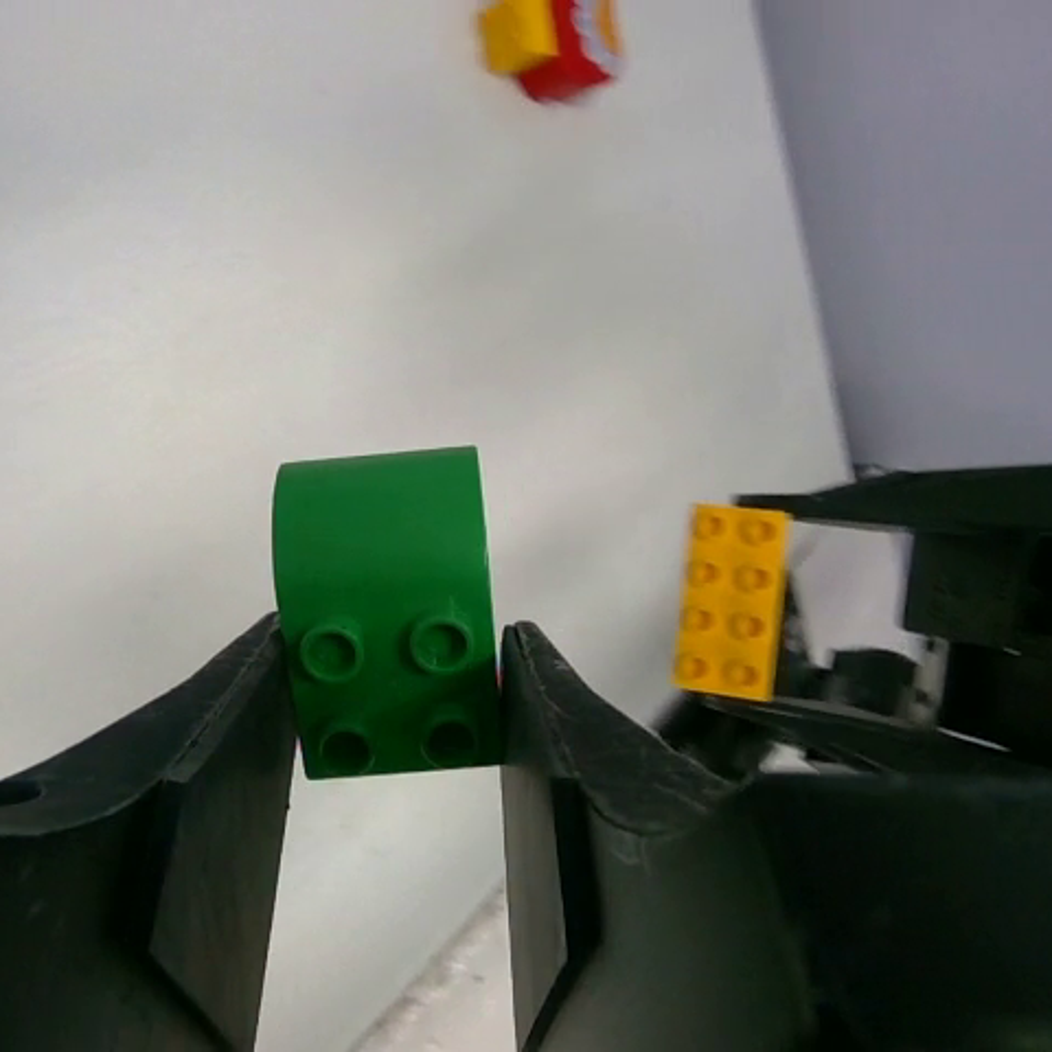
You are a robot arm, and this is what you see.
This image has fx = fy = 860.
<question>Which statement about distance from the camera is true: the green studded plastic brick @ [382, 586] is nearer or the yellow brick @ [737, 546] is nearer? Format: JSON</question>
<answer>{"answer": "the green studded plastic brick is nearer"}</answer>
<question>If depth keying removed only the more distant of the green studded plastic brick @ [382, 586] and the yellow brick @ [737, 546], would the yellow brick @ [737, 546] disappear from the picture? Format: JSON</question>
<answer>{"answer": "yes"}</answer>
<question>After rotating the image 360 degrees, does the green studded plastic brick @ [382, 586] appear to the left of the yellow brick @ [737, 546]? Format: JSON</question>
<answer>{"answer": "yes"}</answer>
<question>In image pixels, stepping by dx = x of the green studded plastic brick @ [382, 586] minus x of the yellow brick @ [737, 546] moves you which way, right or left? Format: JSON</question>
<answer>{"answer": "left"}</answer>
